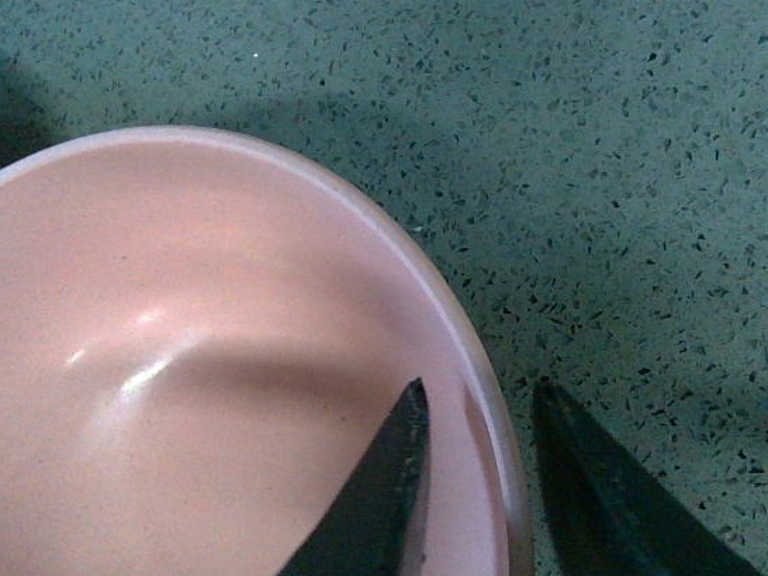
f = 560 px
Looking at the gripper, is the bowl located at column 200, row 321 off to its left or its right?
Left.

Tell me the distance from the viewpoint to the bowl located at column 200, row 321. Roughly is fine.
14 centimetres.

